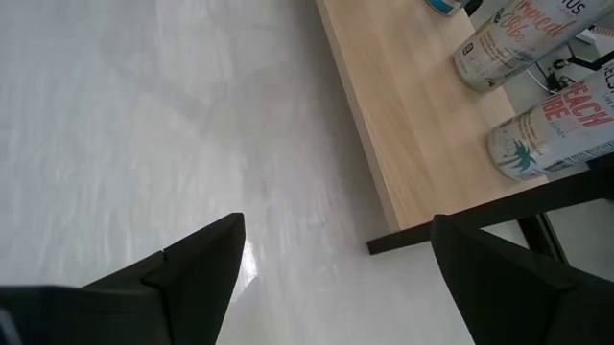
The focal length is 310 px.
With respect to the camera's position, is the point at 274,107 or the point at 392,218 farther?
the point at 274,107

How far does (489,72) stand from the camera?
29.1cm

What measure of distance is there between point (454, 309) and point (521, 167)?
0.13 meters

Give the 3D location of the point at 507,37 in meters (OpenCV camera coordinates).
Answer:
(0.168, -0.118, 0.265)

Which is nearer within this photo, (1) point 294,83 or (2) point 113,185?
(2) point 113,185

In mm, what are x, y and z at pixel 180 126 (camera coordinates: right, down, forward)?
(-98, -35, 232)

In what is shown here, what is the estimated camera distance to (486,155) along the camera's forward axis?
0.28m

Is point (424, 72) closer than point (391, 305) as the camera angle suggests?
No

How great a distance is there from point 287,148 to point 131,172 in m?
0.12

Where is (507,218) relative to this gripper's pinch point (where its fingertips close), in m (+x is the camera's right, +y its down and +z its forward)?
(0.083, 0.003, 0.038)

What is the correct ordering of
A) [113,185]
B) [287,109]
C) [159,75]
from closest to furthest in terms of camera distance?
[113,185]
[159,75]
[287,109]

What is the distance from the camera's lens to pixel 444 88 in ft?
0.98

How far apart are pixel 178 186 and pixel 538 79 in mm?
3102

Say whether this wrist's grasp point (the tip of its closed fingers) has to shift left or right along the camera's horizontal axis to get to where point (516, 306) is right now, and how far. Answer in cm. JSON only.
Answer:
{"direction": "right", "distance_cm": 3.5}

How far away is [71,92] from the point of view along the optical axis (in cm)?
21.1

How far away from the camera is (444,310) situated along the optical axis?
0.26m

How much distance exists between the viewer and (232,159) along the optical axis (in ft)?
0.78

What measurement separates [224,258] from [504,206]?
0.13 meters

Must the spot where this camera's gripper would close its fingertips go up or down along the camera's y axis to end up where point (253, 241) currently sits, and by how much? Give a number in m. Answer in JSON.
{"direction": "down", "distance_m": 0.030}

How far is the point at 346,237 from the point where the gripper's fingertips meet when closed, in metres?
0.15

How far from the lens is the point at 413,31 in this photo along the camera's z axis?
0.31 meters

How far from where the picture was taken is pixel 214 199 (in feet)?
0.73

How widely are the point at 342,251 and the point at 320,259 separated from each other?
1.9 cm

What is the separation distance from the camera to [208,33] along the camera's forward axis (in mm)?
272

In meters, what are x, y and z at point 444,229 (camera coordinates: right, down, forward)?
(0.042, 0.017, 0.097)

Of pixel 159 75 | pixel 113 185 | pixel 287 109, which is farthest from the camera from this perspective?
pixel 287 109

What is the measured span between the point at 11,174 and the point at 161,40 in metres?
0.14
